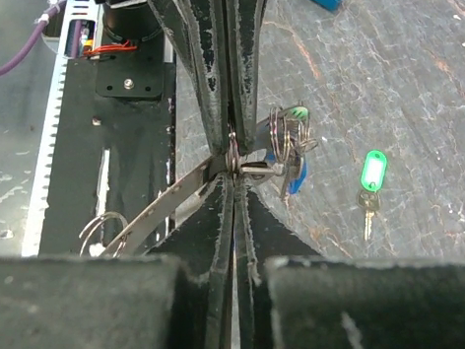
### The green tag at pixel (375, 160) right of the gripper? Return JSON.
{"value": true}

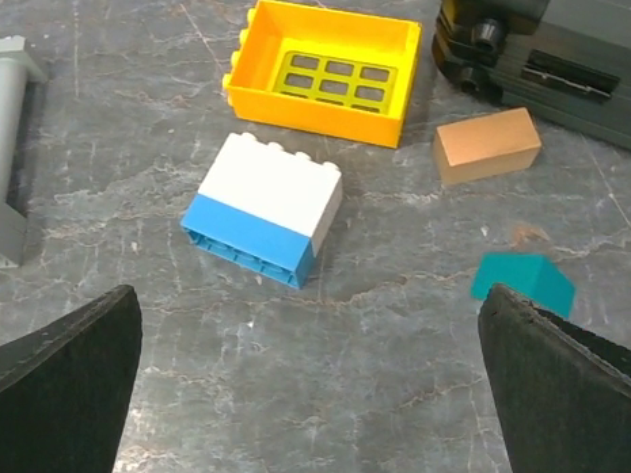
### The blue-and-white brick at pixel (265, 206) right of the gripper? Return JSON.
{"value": false}

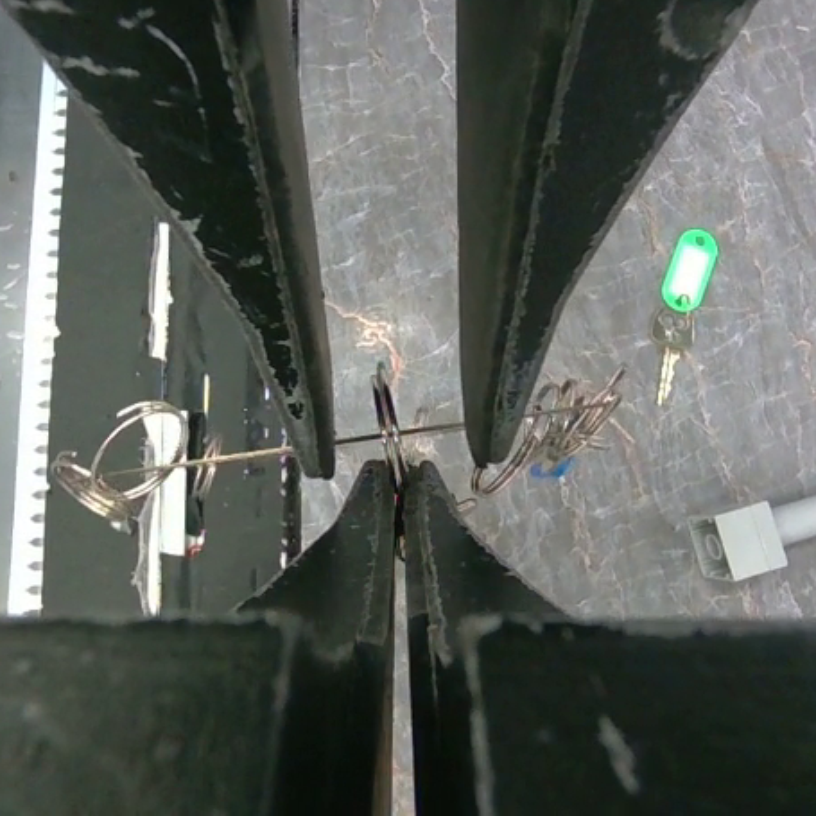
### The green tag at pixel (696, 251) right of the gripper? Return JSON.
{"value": true}

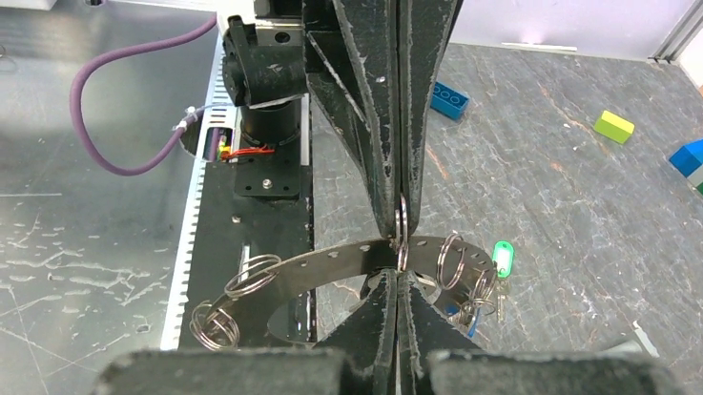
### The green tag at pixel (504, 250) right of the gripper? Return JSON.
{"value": true}

